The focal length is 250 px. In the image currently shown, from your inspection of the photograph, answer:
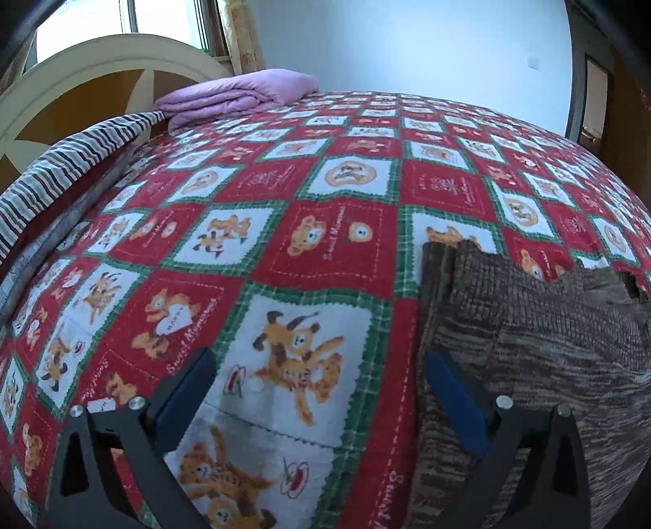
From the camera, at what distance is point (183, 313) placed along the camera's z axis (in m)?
0.143

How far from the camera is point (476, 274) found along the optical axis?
133 millimetres

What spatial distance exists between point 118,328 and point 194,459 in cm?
11.7

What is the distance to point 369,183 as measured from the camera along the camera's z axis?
0.227 meters

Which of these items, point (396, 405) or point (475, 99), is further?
point (475, 99)

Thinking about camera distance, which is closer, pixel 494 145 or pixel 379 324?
pixel 379 324

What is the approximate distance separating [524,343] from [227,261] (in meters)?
0.200

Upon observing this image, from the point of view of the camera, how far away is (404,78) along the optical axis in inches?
53.60

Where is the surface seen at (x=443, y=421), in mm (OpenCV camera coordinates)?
(50, 65, 82)

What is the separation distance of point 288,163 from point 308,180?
0.062 metres

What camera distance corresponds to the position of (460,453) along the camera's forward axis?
0.229 ft

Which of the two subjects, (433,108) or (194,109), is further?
(194,109)

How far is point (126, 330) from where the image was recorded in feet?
0.432

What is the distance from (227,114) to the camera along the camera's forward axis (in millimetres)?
637

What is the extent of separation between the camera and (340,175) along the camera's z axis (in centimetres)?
24.2

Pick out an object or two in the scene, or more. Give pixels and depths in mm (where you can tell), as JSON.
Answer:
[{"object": "window", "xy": [124, 19]}, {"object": "curved cream headboard", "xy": [92, 64]}, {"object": "striped cloth", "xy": [66, 166]}, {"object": "folded lilac blanket", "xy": [239, 96], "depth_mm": 606}, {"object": "garment", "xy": [542, 350]}, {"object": "quilt", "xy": [325, 253], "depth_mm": 169}]

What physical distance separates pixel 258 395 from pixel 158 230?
20.9 cm

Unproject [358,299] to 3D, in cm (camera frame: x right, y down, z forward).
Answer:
(1.8, 2.0, 13.8)
